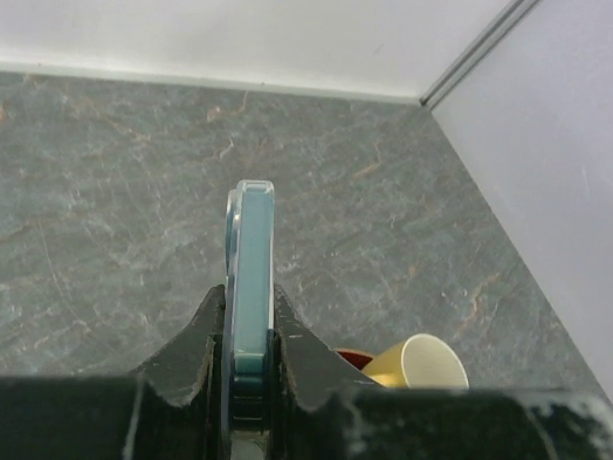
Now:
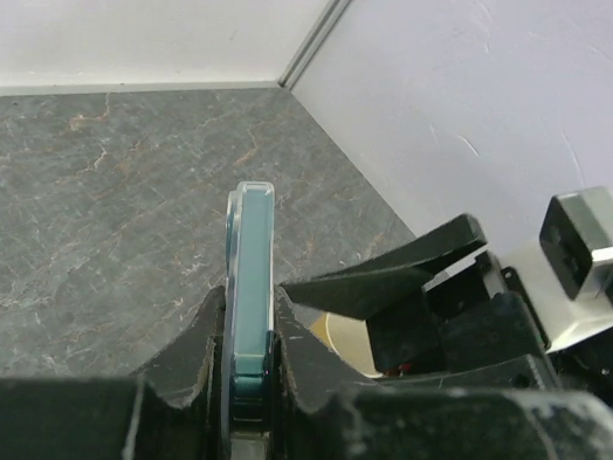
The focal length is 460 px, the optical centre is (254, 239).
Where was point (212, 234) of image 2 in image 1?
[314, 239]
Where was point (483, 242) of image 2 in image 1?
moved
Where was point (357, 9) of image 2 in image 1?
[521, 33]
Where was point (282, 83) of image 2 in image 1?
[423, 101]
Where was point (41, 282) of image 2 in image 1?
[152, 250]
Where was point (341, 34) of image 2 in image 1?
[497, 57]
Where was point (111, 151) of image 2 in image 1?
[238, 145]
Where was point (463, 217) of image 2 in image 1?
moved
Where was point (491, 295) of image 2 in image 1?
moved
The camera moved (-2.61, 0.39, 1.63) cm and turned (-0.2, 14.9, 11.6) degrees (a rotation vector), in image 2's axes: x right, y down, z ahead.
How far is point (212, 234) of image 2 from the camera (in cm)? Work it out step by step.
In image 1: (314, 239)
Lens distortion: small
With the camera's turn undone = (314, 239) rotated by (0.2, -14.9, -11.6) degrees = (193, 237)
Shift in x = 193 − 212 = -19 px
Pixels from centre = 193 − 254 = -61 px
Depth = (focal length × move right − pixels from centre × move ahead) / shift = (460 × (-2.61) − (-61) × 1.63) / (-19) = (-1200.6 − (-99.43)) / (-19) = -1101.17 / (-19) = 58.0 cm
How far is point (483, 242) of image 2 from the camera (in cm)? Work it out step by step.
In image 1: it moved, so can't triangulate
Depth by eye ≈ 25.0 cm
